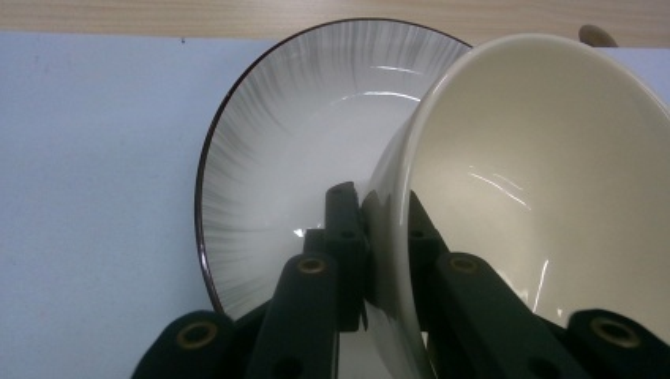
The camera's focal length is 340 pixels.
Measure the straight-line distance from the white plate seen at (293, 135) to the cream bowl seen at (545, 182). Report lengths in centimetres. Around 10.5cm, point to point.
Judging by depth only, is the surface at (329, 264) nearer to the viewer than the cream bowl seen at (545, 182)? Yes.
For this image, determine the depth of the surface at (256, 256). Report lengths in centimetres. Roughly 13.0cm.
which of the surface at (106, 261) and the white plate seen at (293, 135) does the camera see from farther away The white plate seen at (293, 135), it's more distant.
Need the closer of the surface at (353, 236) and the surface at (496, 112) to the camera. The closer one is the surface at (353, 236).
camera to the surface at (116, 166) distance pls
Report lengths in centimetres. Close to 13.6cm.
